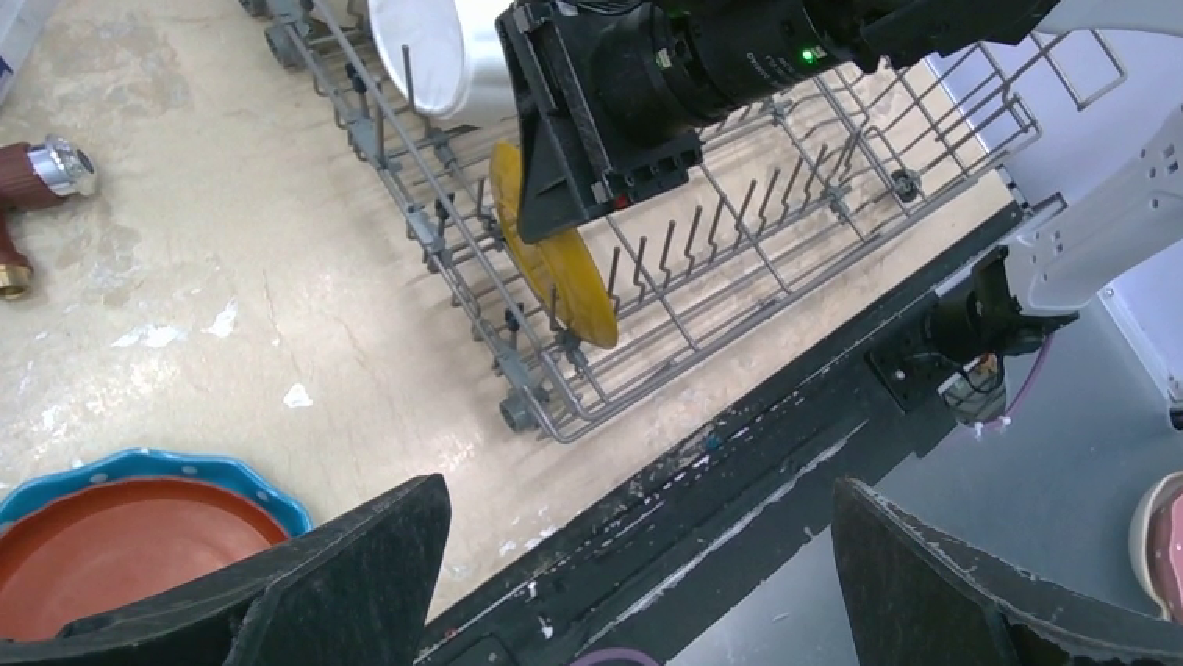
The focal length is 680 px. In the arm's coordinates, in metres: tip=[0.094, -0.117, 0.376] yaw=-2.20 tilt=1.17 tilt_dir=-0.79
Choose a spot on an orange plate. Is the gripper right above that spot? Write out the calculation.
Orange plate: at (125, 547)
Where the gripper would land: (472, 553)
Error right in the image ~ -0.202 m
Error up in the image ~ -0.003 m
Image right, in the arm's axes = (cos(yaw), sin(yaw)) = (cos(-2.20), sin(-2.20)) = (-0.589, -0.808)
Image up, in the arm's axes = (-sin(yaw), cos(yaw)) = (0.808, -0.589)
Move = error right * image right + error up * image up = -0.202 * (-0.589, -0.808) + (-0.003) * (0.808, -0.589) = (0.117, 0.165) m
Target = tip + move = (0.094, -0.117) + (0.117, 0.165) = (0.211, 0.048) m
Length of the move = sqrt(0.117**2 + 0.165**2) = 0.202 m
Lined up (within 0.02 m)? 0.202 >= 0.02, so no
